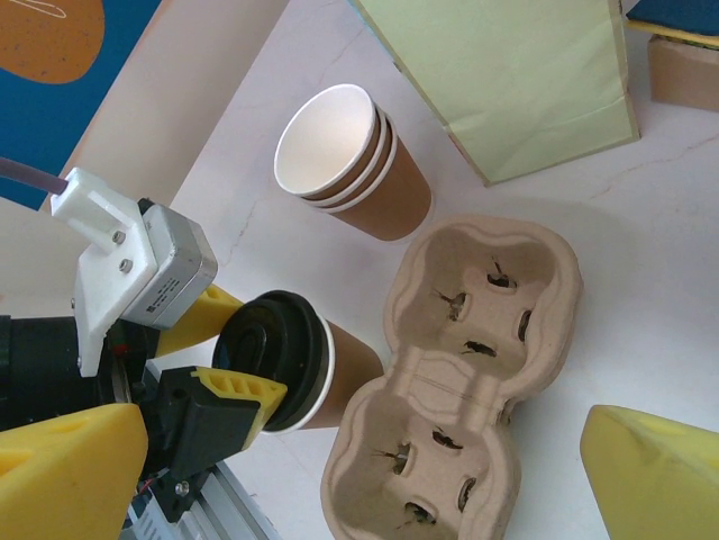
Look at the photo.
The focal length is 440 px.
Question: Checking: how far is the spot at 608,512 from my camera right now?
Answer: The camera is 86 mm from the spot at 608,512.

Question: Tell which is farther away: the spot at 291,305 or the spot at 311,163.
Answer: My answer is the spot at 311,163.

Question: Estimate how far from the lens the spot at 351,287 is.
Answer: Depth: 401 mm.

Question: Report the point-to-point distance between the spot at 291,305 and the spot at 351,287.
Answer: Just about 123 mm.

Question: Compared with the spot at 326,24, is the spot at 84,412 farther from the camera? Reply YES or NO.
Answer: NO

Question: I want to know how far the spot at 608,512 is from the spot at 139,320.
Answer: ~177 mm

